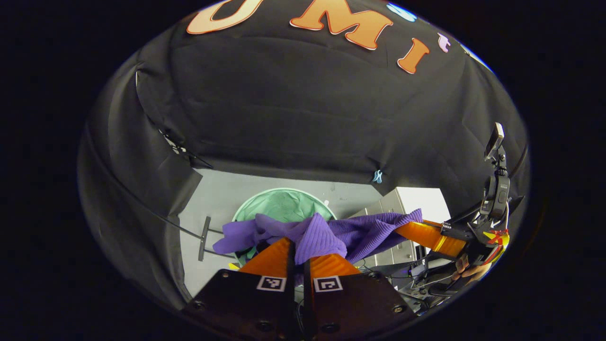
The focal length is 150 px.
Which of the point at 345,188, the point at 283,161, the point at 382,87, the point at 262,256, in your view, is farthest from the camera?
the point at 345,188

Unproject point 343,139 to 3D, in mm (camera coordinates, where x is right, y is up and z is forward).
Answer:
(199, 184, 706)

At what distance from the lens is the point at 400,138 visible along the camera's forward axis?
0.658 metres

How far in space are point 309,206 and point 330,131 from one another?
387 millimetres

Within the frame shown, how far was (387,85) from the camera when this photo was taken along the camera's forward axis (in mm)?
411

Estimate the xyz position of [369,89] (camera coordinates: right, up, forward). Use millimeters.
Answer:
(249, 353, 444)

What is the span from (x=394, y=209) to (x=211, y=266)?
92.3 centimetres

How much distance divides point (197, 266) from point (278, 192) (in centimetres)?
66.6

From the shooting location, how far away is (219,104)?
49.0 cm

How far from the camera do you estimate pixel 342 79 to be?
0.424 metres

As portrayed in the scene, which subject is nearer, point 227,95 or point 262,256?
point 262,256

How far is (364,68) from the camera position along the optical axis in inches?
14.43

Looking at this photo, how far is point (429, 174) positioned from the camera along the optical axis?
821 millimetres

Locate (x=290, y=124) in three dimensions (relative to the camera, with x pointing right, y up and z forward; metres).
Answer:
(-0.055, 0.246, 0.639)

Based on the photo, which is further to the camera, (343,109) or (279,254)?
(343,109)

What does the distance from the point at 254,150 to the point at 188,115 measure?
40.9 cm

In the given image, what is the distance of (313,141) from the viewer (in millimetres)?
726

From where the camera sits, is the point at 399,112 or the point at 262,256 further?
the point at 399,112

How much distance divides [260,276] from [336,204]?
1.057 m

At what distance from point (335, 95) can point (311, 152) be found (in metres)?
0.376

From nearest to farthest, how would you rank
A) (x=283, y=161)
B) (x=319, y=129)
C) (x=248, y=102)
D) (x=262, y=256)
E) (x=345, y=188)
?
(x=262, y=256), (x=248, y=102), (x=319, y=129), (x=283, y=161), (x=345, y=188)

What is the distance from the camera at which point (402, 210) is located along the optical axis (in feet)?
1.570

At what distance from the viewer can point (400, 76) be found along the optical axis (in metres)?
0.361
